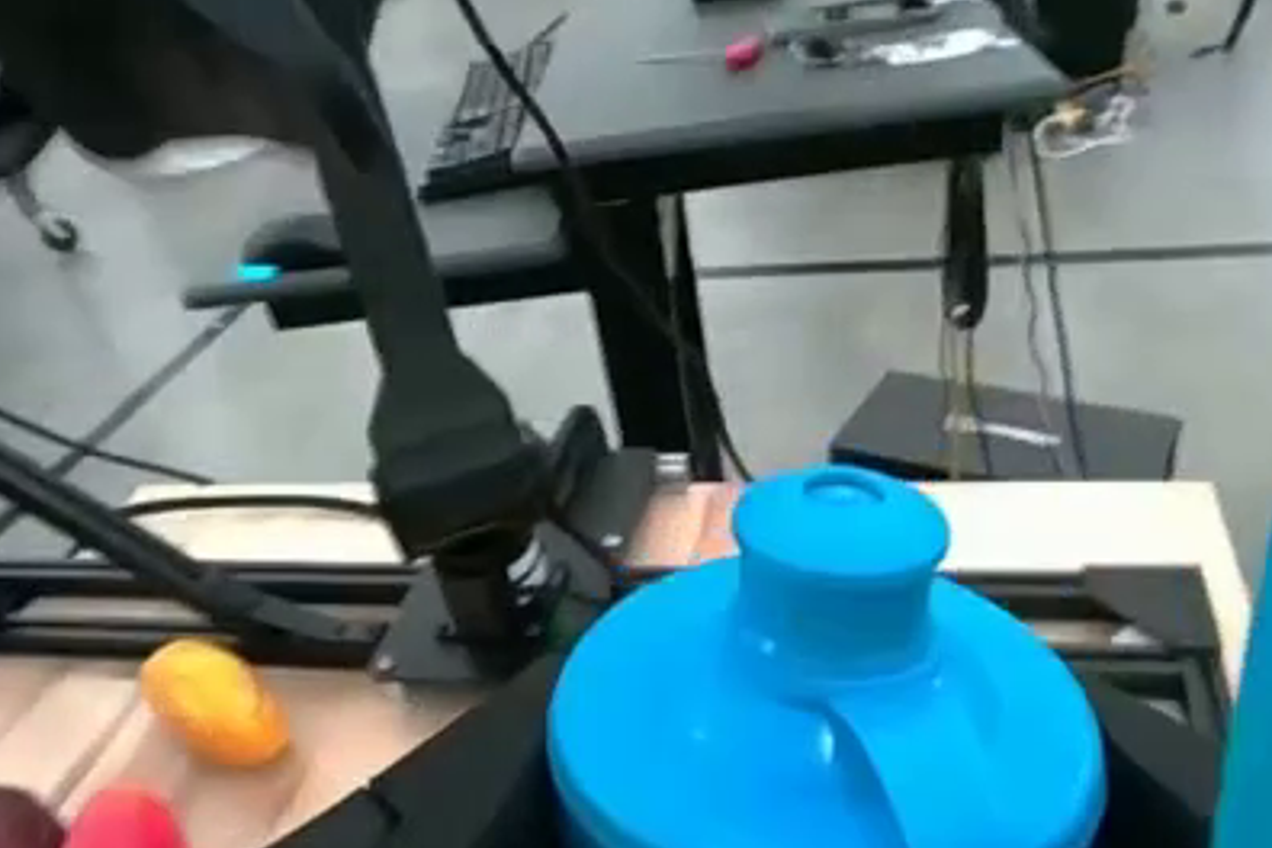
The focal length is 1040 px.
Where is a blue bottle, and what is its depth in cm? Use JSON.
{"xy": [823, 733], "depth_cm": 7.6}
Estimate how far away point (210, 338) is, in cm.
287.3
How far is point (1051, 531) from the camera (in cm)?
61.7
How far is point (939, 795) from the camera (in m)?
0.070
